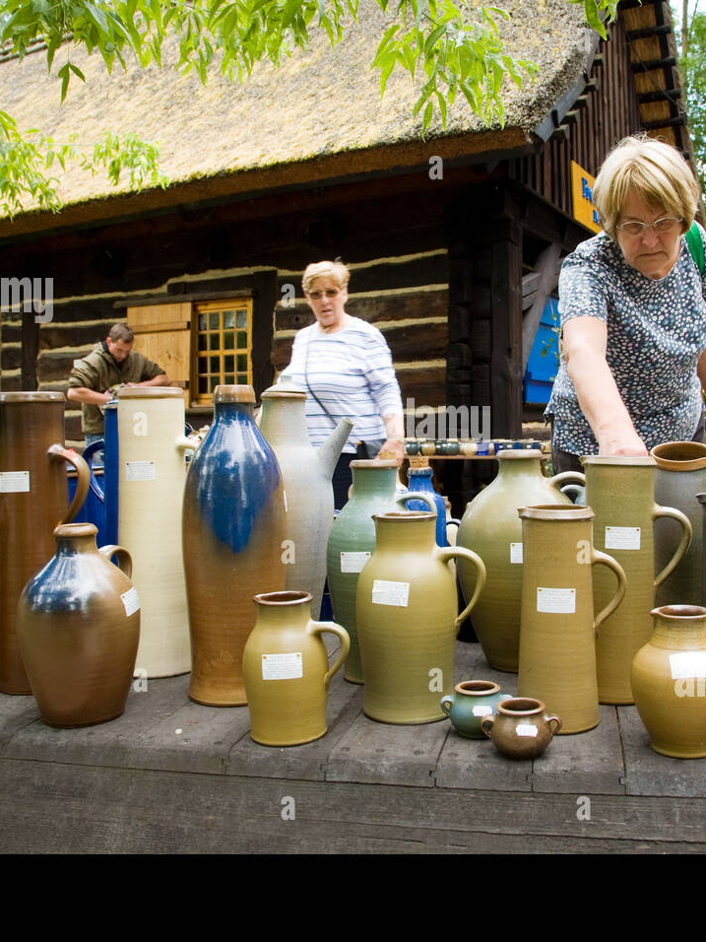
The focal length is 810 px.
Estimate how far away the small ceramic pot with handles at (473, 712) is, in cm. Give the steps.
Edges: (493, 681), (460, 736)
Physical size: about 11.2 cm
Size in pixels = sqrt((493 - 460)^2 + (736 - 681)^2) = 64 px
Depth = focal length * physical size / size in pixels = 810 * 11.2 / 64 = 141.8 cm
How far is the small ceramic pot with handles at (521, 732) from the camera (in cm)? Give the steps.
Edges: (497, 704), (544, 752)
Physical size: about 10.9 cm
Size in pixels = sqrt((544 - 497)^2 + (752 - 704)^2) = 67 px
Depth = focal length * physical size / size in pixels = 810 * 10.9 / 67 = 131.8 cm
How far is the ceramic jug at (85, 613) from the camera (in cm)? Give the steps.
Edges: (78, 522), (78, 727)
Physical size: about 38.2 cm
Size in pixels = 727 - 522 = 205 px
Depth = focal length * physical size / size in pixels = 810 * 38.2 / 205 = 150.9 cm
